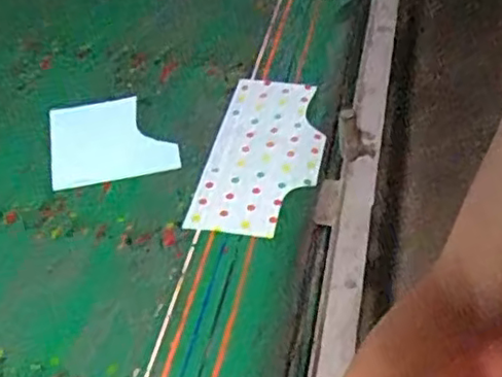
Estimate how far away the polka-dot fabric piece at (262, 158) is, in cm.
83.1
